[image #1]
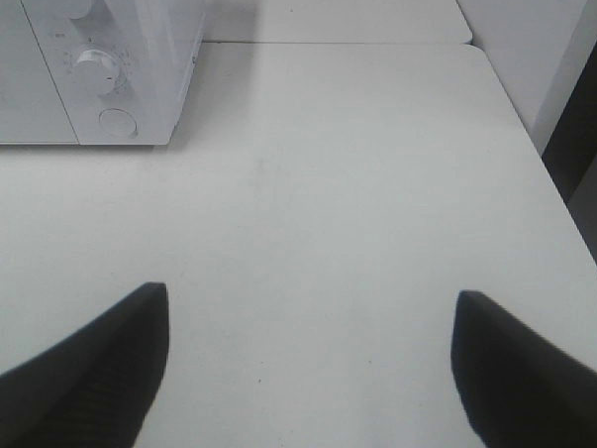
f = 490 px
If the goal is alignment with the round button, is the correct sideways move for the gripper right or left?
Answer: Left.
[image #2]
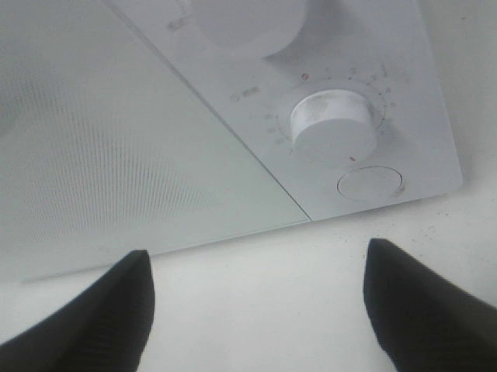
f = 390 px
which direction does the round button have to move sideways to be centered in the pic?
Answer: Left.
